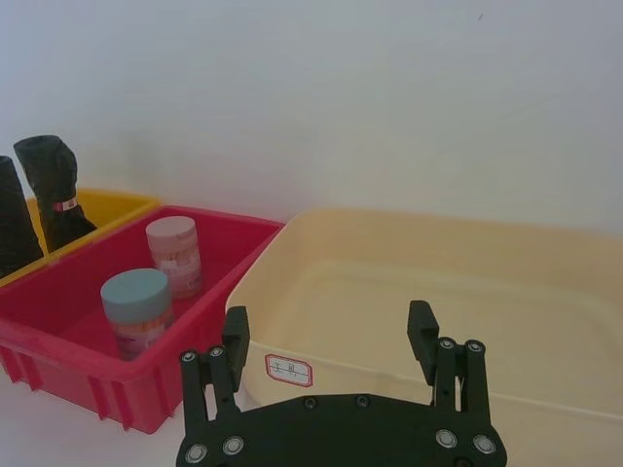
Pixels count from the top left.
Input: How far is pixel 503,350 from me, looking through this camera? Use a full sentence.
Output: Pixel 503,350 appears at a camera distance of 13 in.
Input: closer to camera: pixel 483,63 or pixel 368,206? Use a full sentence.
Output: Weighing pixel 483,63 against pixel 368,206 for camera distance, the nearer is pixel 483,63.
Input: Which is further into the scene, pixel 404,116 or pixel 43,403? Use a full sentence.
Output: Out of pixel 404,116 and pixel 43,403, the one further from the camera is pixel 404,116.
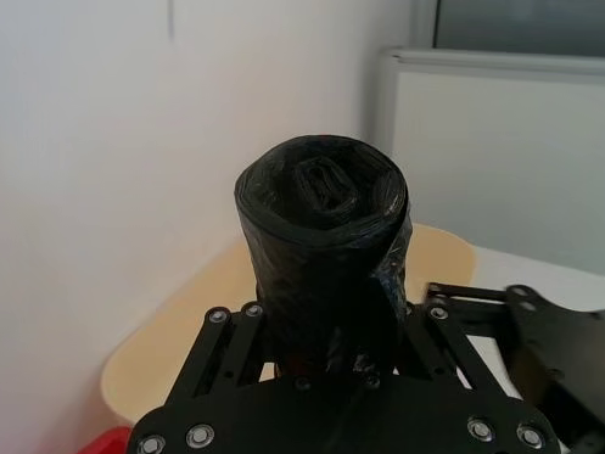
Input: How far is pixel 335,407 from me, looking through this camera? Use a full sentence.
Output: Pixel 335,407 appears at a camera distance of 5 in.
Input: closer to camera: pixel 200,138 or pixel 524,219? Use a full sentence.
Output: Weighing pixel 200,138 against pixel 524,219 for camera distance, the nearer is pixel 200,138.
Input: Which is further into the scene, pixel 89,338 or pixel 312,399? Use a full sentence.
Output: Out of pixel 89,338 and pixel 312,399, the one further from the camera is pixel 89,338.
